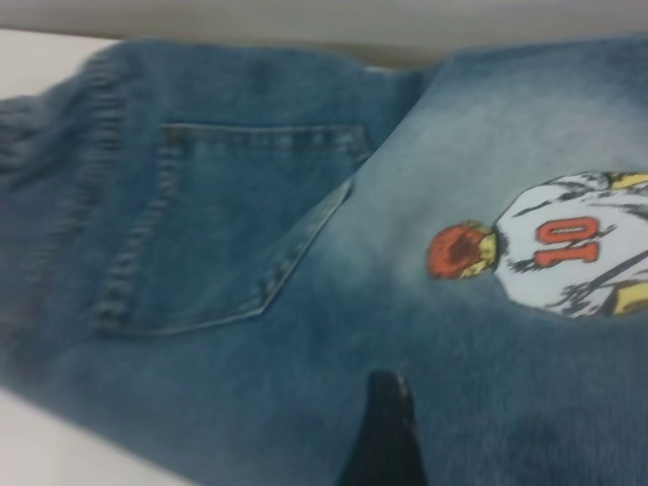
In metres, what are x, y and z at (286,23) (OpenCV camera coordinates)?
(-0.022, -0.151, 0.416)

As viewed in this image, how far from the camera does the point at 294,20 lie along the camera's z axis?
41.3 cm

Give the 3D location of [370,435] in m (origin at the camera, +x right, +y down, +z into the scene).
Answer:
(0.008, 0.030, 0.098)

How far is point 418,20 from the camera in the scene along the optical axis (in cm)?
37.2

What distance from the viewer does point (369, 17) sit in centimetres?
38.6

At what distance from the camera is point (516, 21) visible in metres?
0.345

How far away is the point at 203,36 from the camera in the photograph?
459 millimetres

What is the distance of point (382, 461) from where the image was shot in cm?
9.1

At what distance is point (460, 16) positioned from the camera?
35.8 centimetres

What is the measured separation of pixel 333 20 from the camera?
399mm

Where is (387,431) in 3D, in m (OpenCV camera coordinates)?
(0.011, 0.029, 0.099)

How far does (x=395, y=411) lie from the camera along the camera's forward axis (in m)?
0.105
